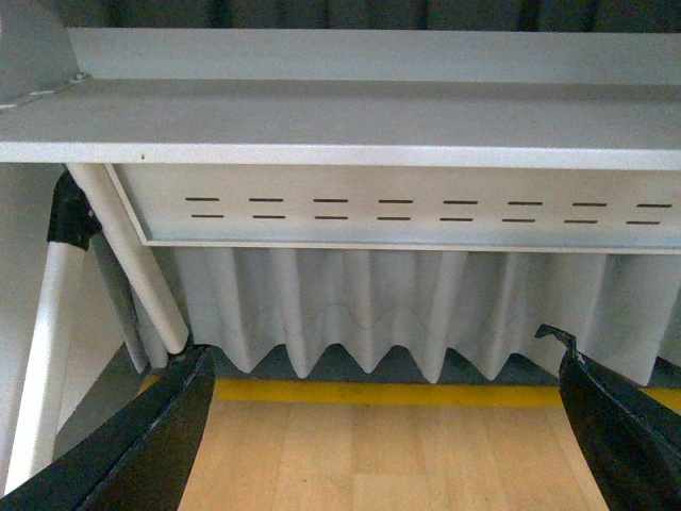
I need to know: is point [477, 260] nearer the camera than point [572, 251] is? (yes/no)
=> No.
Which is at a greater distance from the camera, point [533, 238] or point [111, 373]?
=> Point [111, 373].
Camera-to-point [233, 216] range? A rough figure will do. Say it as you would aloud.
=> Fifty-seven centimetres.
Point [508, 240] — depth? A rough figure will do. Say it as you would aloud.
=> Sixty centimetres.
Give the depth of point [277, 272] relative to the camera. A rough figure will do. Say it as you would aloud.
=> Sixty-six centimetres.
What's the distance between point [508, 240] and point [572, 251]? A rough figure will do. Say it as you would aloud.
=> Nine centimetres.
